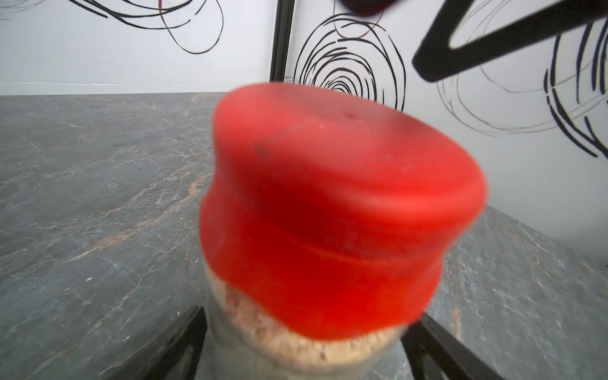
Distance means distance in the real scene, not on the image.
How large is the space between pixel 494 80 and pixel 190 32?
1.809ft

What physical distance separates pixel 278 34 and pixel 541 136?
1.865 ft

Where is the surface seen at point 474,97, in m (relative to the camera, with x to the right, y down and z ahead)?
(0.283, -0.147, 0.349)

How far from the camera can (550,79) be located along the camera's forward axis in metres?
0.29

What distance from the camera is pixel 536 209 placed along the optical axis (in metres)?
0.33

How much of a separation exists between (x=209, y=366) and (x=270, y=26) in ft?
2.11

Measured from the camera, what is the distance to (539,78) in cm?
29.7

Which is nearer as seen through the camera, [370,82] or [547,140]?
[547,140]

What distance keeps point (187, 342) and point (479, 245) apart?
299mm

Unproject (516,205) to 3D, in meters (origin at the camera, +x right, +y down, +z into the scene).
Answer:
(0.350, 0.019, 0.346)

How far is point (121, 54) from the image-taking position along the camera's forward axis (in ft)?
1.23

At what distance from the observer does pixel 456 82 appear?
35.9cm

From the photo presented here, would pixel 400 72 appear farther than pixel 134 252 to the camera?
Yes

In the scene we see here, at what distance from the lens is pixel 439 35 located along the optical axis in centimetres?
9.6

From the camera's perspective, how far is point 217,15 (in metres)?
0.45

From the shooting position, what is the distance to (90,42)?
0.34 meters

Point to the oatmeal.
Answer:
[345, 350]

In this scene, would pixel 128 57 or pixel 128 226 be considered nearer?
pixel 128 226
